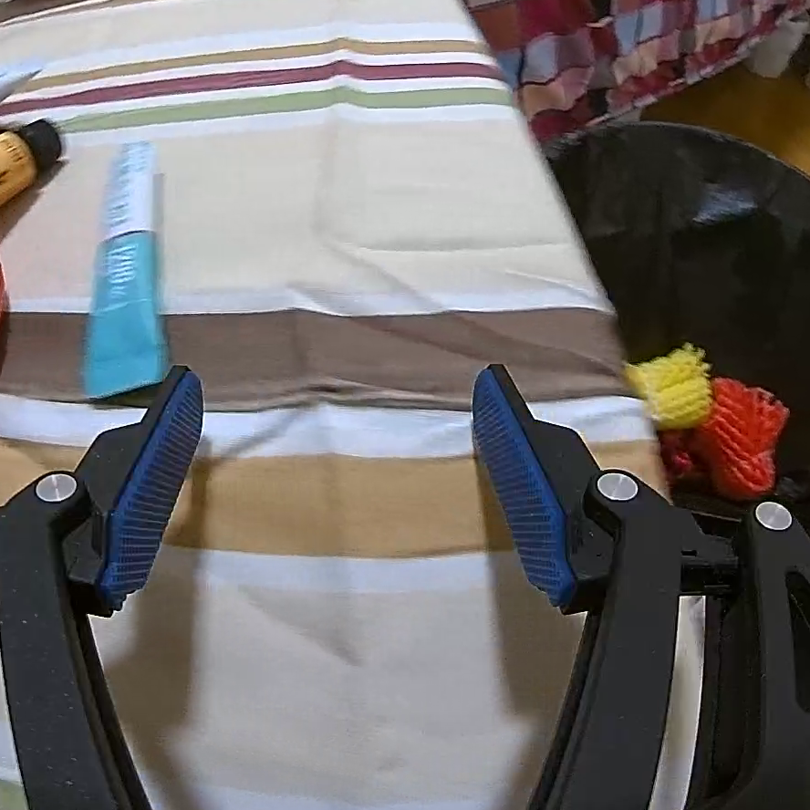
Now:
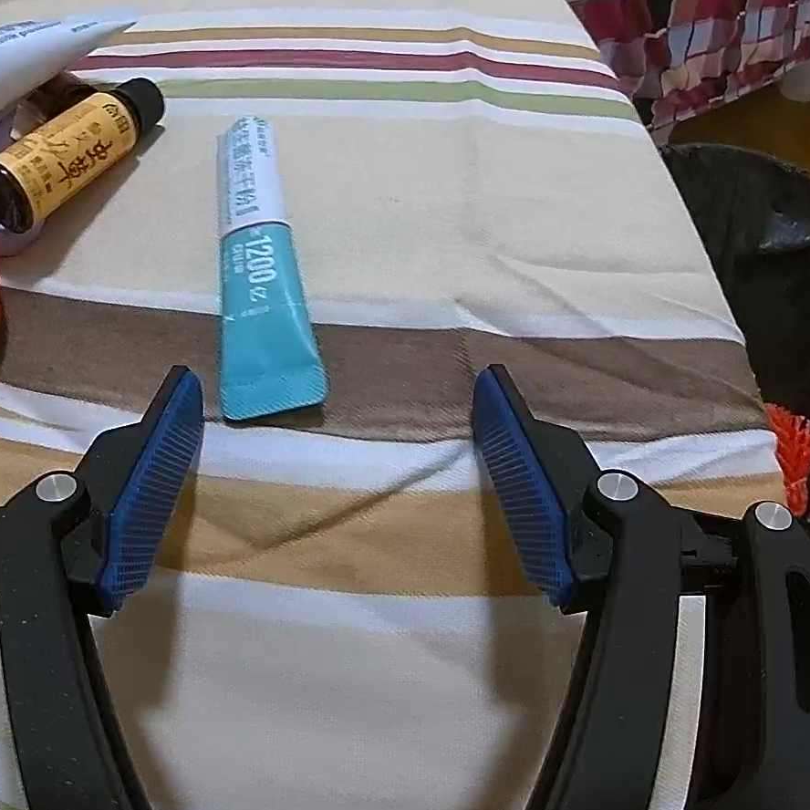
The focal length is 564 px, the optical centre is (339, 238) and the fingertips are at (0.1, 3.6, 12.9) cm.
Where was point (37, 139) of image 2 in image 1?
out of view
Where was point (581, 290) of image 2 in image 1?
[420, 269]
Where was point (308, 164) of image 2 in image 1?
[185, 178]
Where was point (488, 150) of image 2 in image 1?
[346, 149]
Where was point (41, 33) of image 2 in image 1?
out of view
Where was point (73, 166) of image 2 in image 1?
out of view
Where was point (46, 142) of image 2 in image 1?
out of view
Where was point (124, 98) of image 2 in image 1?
[26, 137]
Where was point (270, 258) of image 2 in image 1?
[132, 261]
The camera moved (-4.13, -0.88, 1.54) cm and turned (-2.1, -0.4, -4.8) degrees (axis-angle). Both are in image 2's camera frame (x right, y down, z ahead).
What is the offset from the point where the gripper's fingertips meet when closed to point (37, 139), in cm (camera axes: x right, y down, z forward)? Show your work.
In image 1: out of view, so can't triangulate
Estimated depth: about 14.5 cm
Right of the camera: about -8.8 cm
Down from the camera: about -2.9 cm
Offset = (right, down, depth) - fingertips = (-8.8, -2.9, 14.5) - (0.1, 3.6, 12.9) = (-8.9, -6.5, 1.6) cm
Would the fingertips close on that exact spot? no
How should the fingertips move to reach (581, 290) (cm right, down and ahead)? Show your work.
In image 1: (420, 269)
Lens distortion: too large to triangulate
Estimated depth: about 13.9 cm
Right of the camera: about 6.4 cm
Down from the camera: about 1.4 cm
Offset = (right, down, depth) - fingertips = (6.4, 1.4, 13.9) - (0.1, 3.6, 12.9) = (6.3, -2.2, 1.0) cm
Would the fingertips close on that exact spot? no
